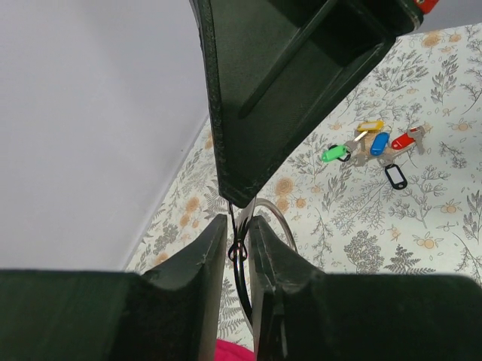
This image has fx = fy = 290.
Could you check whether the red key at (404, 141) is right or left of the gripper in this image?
Right.
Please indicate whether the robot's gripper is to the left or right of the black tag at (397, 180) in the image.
Left.
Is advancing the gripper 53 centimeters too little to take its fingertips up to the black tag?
No.
